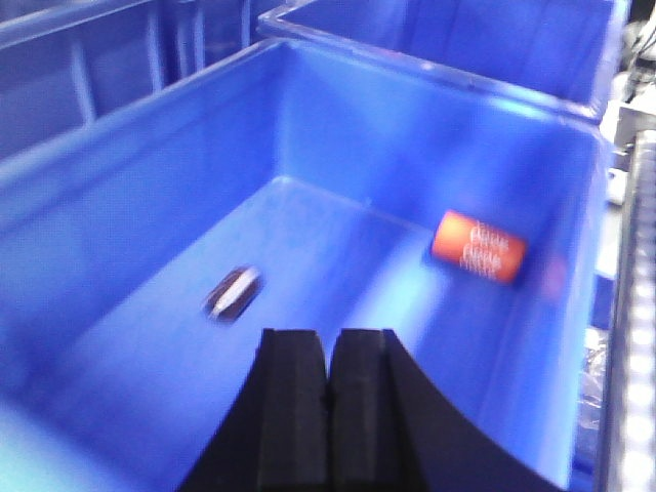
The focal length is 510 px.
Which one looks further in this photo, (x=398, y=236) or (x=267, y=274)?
(x=398, y=236)

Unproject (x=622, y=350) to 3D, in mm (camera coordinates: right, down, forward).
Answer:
(274, 113, 487)

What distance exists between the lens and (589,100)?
1.523 ft

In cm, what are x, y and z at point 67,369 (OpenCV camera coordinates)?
(-18.8, 10.1, 37.3)

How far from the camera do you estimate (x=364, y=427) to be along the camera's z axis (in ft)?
0.268

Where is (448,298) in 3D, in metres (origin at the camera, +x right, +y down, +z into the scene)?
(0.110, 0.064, 0.476)

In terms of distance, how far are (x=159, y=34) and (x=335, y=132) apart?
7.80 inches

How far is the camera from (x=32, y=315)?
336mm

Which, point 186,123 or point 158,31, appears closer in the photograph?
point 186,123

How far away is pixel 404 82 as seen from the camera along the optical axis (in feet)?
1.549

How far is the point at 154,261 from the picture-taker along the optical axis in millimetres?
434

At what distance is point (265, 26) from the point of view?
1.734 ft

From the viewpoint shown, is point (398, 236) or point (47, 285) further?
point (398, 236)

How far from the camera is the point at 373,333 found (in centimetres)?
10.8

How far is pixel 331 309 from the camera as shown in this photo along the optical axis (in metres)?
0.451

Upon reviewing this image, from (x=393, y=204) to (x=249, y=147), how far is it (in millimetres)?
162

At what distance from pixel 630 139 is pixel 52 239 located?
0.881m

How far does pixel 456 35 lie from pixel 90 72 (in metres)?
0.588

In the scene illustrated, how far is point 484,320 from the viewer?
46.1 centimetres

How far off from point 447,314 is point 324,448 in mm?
400

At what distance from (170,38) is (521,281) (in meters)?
0.420

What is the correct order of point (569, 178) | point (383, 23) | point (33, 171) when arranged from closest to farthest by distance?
point (33, 171), point (569, 178), point (383, 23)

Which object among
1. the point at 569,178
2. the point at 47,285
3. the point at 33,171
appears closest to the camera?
the point at 33,171
